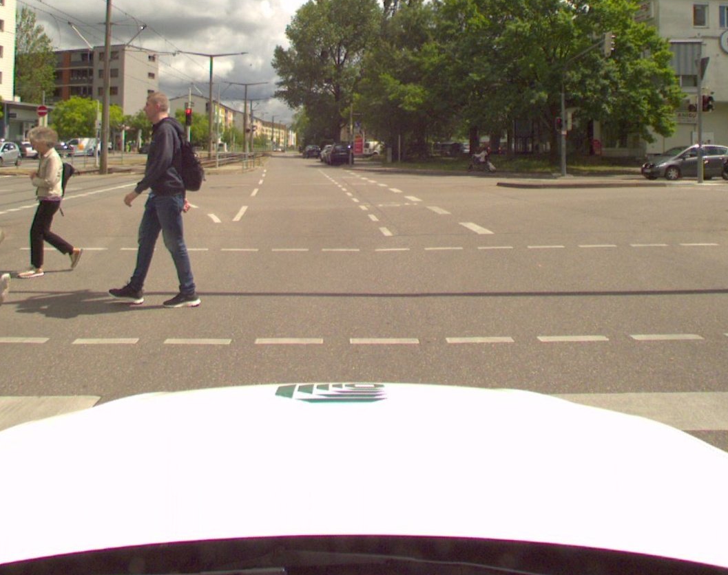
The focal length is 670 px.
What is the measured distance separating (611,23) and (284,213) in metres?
25.1

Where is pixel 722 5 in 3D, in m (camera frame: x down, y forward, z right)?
(-16.56, 38.76, 21.62)

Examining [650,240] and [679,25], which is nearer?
[650,240]

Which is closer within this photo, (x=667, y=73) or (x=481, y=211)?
(x=481, y=211)

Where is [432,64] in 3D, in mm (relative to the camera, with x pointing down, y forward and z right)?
(-14104, 41698, 4545)

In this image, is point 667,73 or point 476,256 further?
point 667,73

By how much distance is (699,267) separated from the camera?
25.4ft

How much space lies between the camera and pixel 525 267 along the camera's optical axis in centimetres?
790

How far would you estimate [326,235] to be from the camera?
10374 mm

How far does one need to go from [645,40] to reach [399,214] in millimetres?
29223

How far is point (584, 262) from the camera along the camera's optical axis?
811cm

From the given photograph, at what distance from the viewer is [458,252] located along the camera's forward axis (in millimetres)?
8964

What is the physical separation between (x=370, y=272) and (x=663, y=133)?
104 ft

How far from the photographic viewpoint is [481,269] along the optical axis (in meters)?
7.77

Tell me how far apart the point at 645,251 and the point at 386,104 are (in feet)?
120

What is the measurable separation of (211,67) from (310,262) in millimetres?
54355

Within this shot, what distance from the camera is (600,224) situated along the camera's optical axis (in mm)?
11434

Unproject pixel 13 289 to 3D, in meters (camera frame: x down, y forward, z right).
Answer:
(0.02, 6.07, -3.19)

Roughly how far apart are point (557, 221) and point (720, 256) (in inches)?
144

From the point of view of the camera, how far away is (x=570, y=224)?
37.9 ft

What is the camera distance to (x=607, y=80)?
3113 cm

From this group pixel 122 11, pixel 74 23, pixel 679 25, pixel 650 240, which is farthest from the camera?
pixel 679 25

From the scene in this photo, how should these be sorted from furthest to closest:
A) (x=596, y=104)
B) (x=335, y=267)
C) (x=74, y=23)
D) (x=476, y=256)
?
(x=596, y=104) > (x=74, y=23) > (x=476, y=256) > (x=335, y=267)
